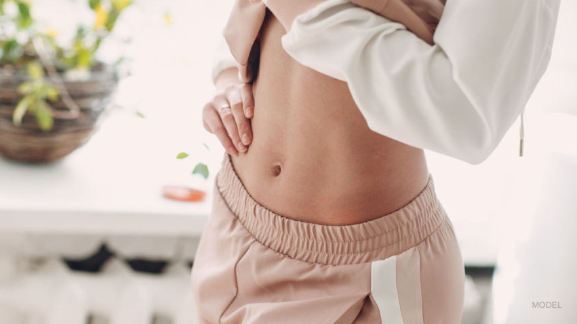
Compute the depth of the elastic waistband @ x=333, y=237 in camera coordinates. [cm] No need to be exact.

82 centimetres.

